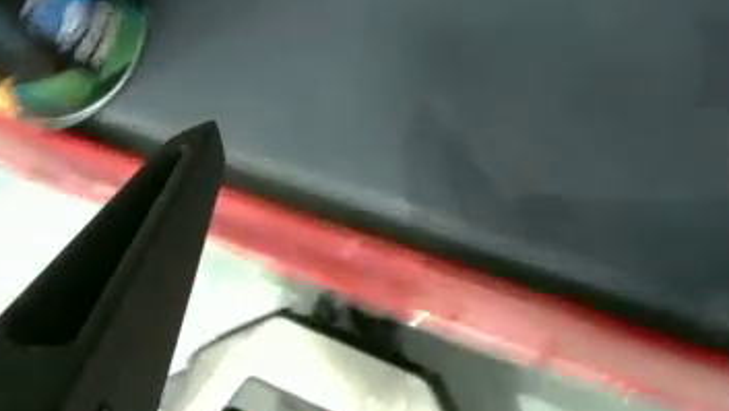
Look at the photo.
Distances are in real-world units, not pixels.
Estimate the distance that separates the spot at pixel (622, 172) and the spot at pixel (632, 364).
4.9 centimetres

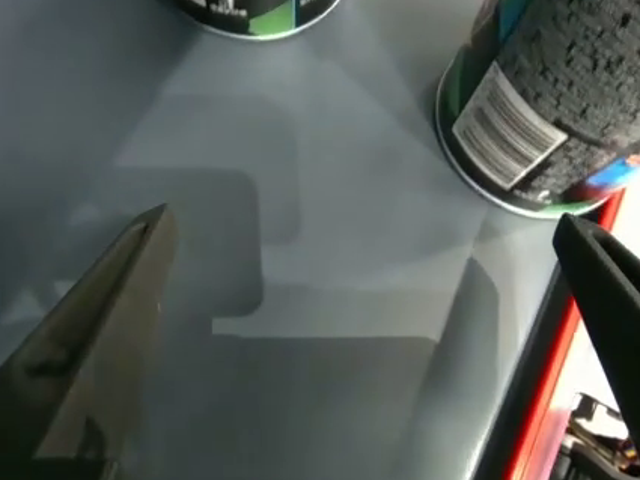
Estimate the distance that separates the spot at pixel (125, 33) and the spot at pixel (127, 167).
5.1 centimetres

